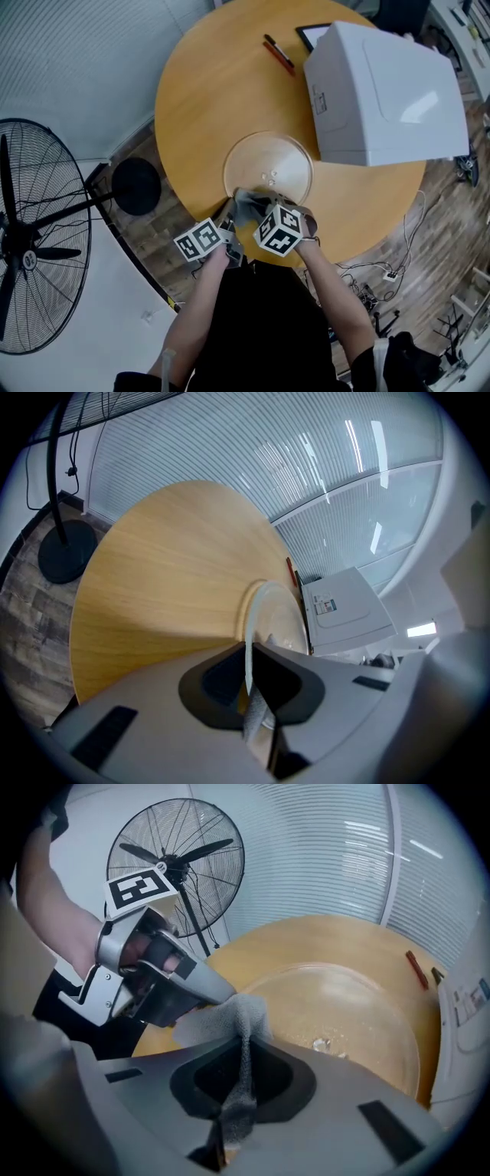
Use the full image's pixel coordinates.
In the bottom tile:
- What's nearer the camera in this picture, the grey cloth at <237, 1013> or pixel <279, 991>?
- the grey cloth at <237, 1013>
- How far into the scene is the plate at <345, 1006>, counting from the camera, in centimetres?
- about 11.2 centimetres
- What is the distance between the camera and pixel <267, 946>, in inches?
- about 9.4 inches
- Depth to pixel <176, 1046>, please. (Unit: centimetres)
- about 12.9 centimetres
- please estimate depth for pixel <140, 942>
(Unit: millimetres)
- about 84 millimetres
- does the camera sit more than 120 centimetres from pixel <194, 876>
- no
